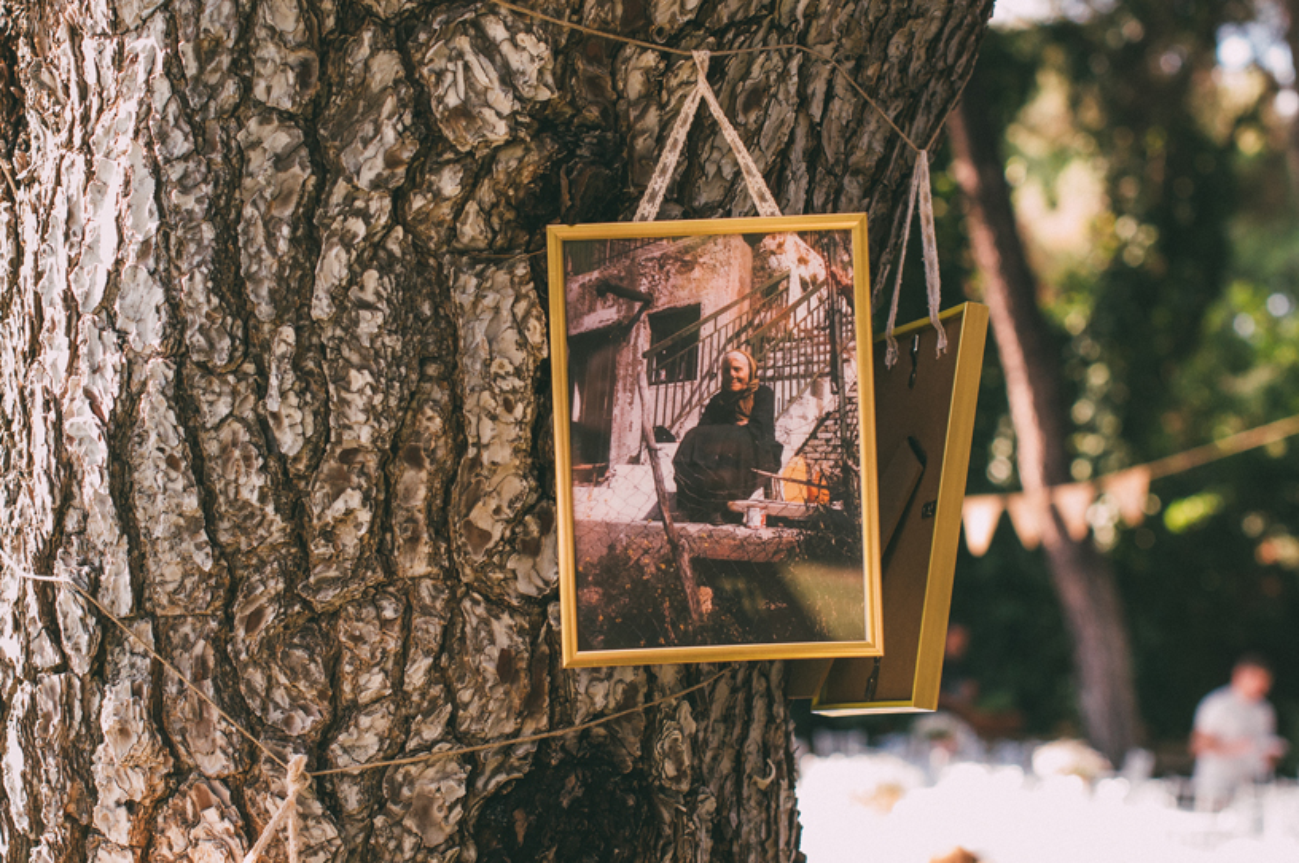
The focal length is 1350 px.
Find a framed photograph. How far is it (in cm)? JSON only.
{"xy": [713, 441], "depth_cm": 97.4}
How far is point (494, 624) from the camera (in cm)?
104.1
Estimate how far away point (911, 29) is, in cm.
113.0
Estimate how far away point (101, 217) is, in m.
1.025
